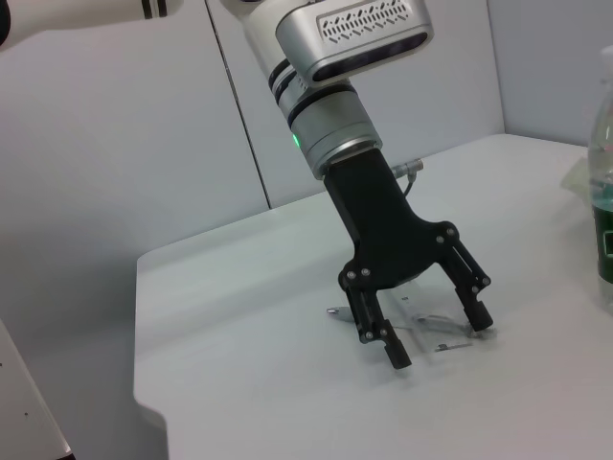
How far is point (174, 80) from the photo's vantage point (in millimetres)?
799

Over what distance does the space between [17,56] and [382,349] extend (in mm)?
597

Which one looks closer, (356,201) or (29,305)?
(356,201)

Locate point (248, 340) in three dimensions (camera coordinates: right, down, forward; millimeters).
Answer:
(-57, 97, 512)

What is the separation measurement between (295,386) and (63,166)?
1.709ft

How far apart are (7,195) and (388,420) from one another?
625mm

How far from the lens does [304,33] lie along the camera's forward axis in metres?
0.35

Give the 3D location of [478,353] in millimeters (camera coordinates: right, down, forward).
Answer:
(116, 85, 408)

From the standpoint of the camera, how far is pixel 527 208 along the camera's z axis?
2.076ft

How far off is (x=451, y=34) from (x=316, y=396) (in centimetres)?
66.4

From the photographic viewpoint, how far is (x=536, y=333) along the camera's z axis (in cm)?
41.2

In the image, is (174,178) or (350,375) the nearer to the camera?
(350,375)

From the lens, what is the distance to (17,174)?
76.7cm

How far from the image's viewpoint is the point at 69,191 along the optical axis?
0.79 meters

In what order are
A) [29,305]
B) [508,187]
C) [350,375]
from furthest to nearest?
[29,305] > [508,187] > [350,375]

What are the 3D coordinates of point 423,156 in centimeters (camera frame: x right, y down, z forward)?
(17.9, -12.1, 93.7)

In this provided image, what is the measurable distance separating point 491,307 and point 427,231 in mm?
113

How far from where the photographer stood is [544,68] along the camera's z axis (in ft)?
2.65

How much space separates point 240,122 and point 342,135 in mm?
476

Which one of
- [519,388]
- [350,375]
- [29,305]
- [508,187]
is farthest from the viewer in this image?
[29,305]

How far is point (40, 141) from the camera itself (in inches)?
30.17

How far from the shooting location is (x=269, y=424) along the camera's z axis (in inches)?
15.47

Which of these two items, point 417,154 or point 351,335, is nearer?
point 351,335
